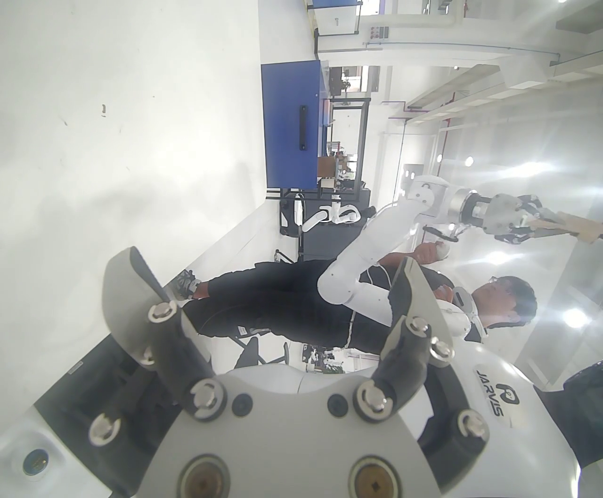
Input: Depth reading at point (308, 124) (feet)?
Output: Close to 2.5 feet.
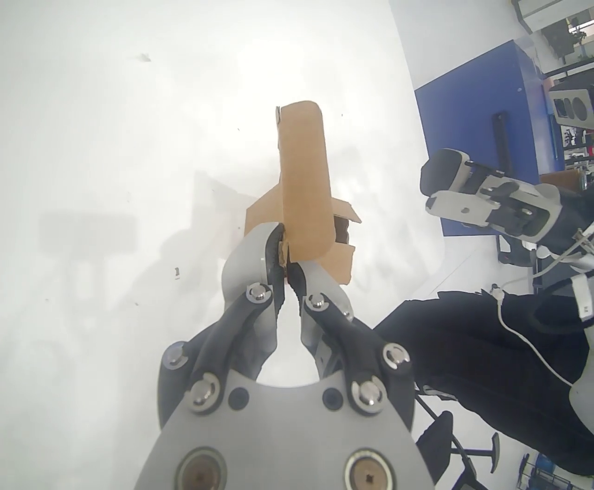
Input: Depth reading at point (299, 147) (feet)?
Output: Close to 0.4 feet.
